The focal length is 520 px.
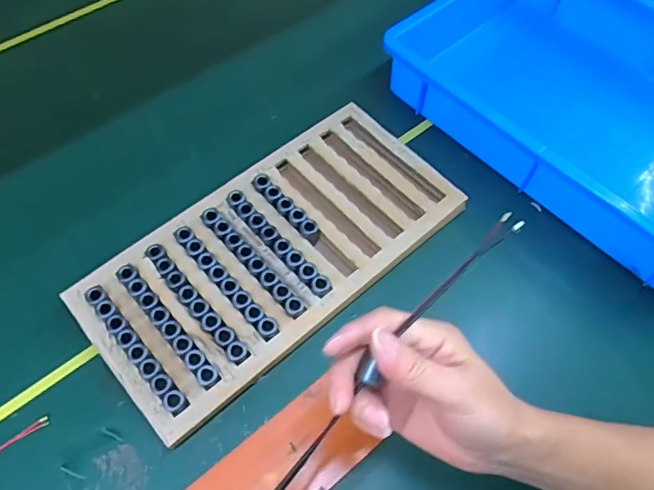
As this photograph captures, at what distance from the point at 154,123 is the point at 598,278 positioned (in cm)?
59.5

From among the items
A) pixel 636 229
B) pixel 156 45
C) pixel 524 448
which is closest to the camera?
pixel 524 448

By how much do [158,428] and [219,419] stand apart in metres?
0.049

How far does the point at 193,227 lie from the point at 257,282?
0.279ft

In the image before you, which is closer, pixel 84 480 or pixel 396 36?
pixel 84 480

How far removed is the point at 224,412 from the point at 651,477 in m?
0.320

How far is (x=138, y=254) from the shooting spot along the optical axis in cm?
47.6

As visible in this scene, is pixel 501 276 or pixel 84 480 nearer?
pixel 84 480

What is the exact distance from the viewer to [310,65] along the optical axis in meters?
0.695

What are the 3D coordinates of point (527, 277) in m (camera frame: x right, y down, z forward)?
(0.196, 0.032, 0.506)

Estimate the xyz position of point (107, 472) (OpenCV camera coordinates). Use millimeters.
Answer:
(-176, 183, 415)

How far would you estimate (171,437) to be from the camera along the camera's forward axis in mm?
410

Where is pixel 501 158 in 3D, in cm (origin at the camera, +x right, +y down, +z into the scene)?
(18.0, -8.9, 53.2)

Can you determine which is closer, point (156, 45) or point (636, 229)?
point (636, 229)

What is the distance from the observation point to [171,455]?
0.420 metres

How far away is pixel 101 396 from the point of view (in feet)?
1.443

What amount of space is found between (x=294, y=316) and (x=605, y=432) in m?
0.251

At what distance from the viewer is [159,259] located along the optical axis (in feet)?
1.553

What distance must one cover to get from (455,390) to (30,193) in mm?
610

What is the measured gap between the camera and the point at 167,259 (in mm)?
474

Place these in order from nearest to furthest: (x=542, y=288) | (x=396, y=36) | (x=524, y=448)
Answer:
1. (x=524, y=448)
2. (x=542, y=288)
3. (x=396, y=36)

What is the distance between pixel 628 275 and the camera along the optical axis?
507mm

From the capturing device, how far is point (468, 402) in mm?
308
